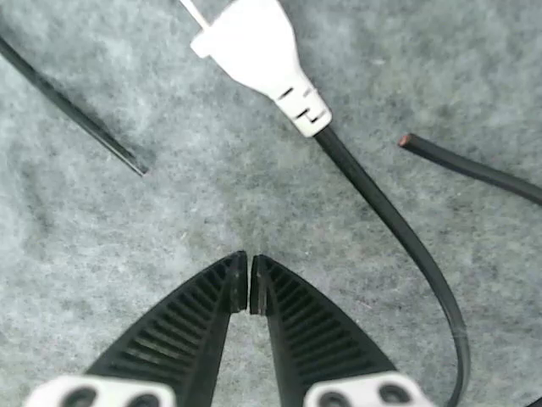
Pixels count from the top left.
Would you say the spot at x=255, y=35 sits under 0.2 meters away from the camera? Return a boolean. True
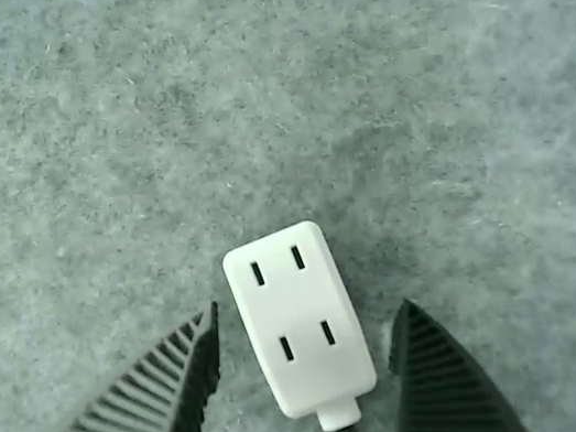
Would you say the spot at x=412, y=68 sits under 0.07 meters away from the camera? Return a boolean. False
